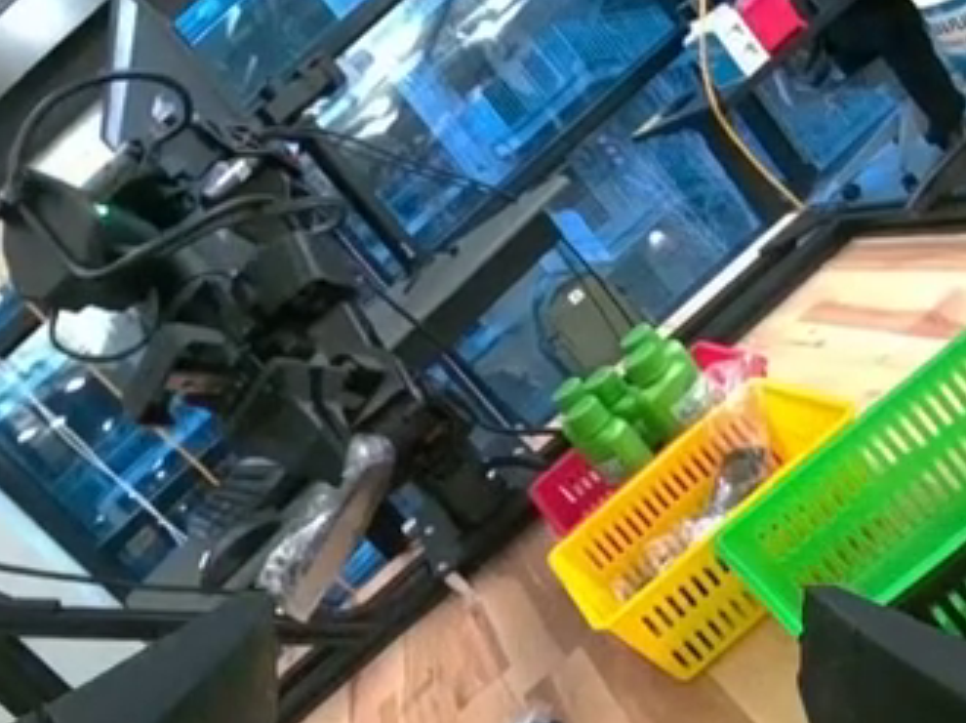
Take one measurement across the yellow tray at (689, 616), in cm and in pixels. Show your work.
True size ≈ 14.9 cm
Edge pixels: (607, 629), (854, 408)
Apparent size = √((854 − 607)² + (629 − 408)²) = 331 px
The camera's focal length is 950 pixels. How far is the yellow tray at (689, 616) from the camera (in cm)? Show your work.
Depth = focal length × true size / apparent size = 950 × 14.9 / 331 = 42.8 cm
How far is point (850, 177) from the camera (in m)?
3.424
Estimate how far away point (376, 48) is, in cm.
337.5
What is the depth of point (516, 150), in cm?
350.0
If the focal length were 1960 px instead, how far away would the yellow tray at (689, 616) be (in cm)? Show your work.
Depth = focal length × true size / apparent size = 1960 × 14.9 / 331 = 88.2 cm
